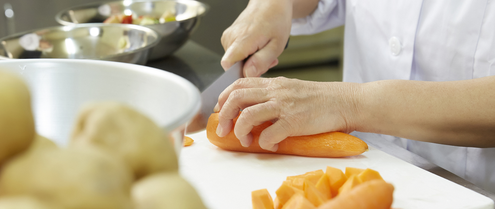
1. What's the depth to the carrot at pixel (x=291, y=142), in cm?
The depth is 56 cm.
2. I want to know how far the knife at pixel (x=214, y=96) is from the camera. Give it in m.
The knife at pixel (x=214, y=96) sits about 0.63 m away.
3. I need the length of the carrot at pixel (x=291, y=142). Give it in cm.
It comes to about 17 cm.
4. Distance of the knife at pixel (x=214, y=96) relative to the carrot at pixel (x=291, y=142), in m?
0.12 m
